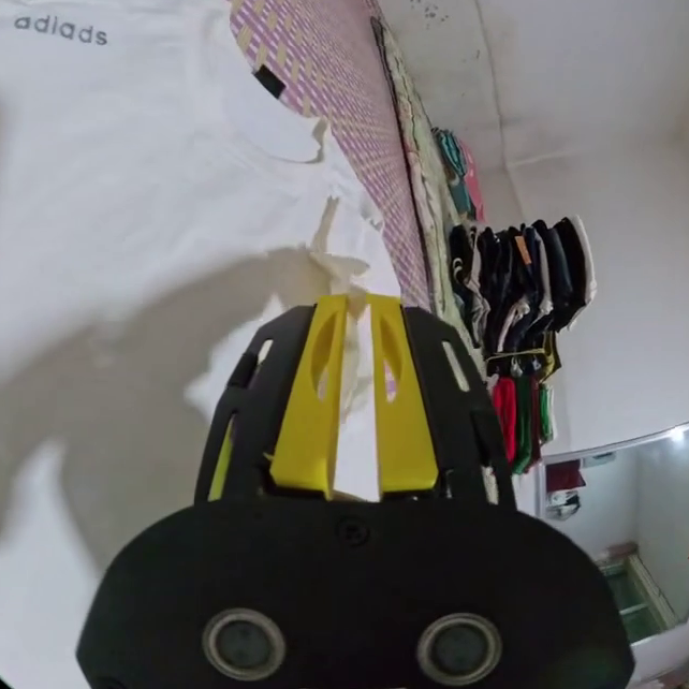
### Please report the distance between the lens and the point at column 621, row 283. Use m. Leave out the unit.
1.621

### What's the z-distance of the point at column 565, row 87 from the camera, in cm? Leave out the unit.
119.6

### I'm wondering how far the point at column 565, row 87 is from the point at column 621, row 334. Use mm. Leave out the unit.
1839

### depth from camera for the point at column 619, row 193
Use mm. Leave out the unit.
1592

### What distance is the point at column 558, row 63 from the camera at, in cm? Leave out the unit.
104.4

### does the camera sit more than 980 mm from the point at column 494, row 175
Yep.

